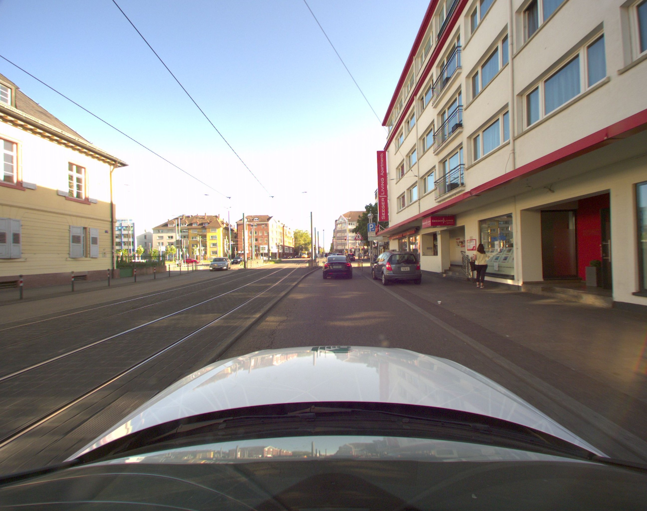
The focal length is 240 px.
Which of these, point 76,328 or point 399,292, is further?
point 399,292

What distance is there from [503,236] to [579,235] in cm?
214

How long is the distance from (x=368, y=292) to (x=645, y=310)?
6835 millimetres

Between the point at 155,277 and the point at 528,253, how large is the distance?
24340mm

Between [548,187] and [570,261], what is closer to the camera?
[548,187]

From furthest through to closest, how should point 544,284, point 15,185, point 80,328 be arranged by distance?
point 15,185, point 544,284, point 80,328

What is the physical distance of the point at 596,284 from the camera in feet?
23.9

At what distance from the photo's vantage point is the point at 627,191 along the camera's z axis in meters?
5.39

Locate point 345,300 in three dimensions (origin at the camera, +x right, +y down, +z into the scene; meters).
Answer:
(0.58, 1.51, 8.07)

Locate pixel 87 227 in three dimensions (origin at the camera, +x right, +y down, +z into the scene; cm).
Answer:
(-1639, -178, 1653)

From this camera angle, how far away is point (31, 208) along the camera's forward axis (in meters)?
13.3

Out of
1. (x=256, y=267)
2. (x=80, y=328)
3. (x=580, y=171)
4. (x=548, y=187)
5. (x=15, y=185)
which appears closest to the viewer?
(x=80, y=328)

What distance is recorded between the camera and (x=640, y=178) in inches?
203

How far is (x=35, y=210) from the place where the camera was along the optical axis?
44.3ft

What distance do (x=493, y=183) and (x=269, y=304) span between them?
7601 mm

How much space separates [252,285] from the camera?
39.7 ft

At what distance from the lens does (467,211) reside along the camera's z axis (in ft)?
37.7

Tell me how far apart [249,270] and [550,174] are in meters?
23.3

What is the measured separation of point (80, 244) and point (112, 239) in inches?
99.3

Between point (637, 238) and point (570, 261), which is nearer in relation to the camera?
point (637, 238)

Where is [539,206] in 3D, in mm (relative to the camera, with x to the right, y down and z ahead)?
(6957, -1549, 7975)

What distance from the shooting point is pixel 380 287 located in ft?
35.6

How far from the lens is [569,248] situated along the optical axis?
866cm
